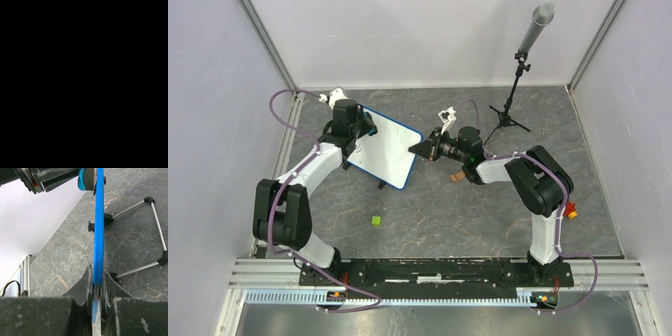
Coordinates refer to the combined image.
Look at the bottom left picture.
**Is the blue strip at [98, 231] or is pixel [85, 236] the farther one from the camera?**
pixel [85, 236]

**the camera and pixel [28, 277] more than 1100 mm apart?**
no

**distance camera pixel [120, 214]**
357 mm

